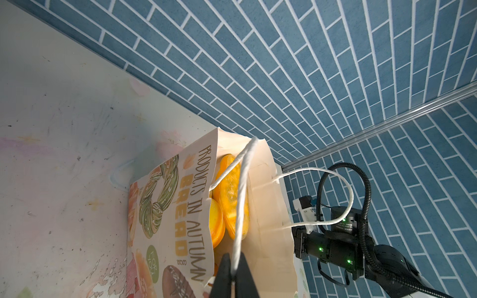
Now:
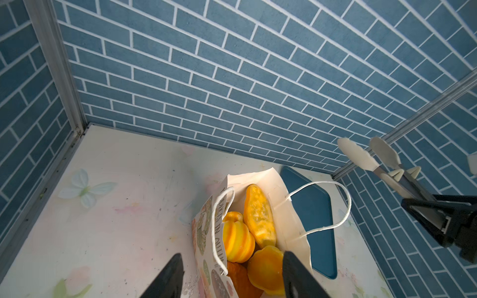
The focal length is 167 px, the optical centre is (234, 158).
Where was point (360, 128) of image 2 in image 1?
[321, 130]
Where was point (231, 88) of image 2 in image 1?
[222, 23]
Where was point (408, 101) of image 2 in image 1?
[363, 117]
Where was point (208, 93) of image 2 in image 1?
[189, 14]
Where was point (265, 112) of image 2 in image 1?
[249, 77]
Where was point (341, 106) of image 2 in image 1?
[318, 102]
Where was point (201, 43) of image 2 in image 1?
out of view
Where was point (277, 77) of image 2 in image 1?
[279, 37]
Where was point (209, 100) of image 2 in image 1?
[187, 27]
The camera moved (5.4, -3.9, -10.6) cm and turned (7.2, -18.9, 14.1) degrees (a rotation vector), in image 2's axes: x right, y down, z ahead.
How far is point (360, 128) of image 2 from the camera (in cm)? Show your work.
Same point in image 1: (321, 130)
Lens distortion: small
Corrected for the turn = (321, 130) rotated by (-7.2, 18.9, -14.1) degrees = (395, 114)
Shift in x = 395 - 360 = 35 px
Pixels from centre = 395 - 234 = 161 px
Depth = (focal length * move right - pixels from centre * move ahead) / shift = (167 * 5.4 - 161 * (-10.6)) / 35 = (901.8 - (-1706.6)) / 35 = 2608.4 / 35 = 74.5 cm
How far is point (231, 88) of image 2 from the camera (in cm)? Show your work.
Same point in image 1: (222, 23)
Lens distortion: small, but non-square pixels can throw off triangulation
Depth by eye ≈ 54.2 cm
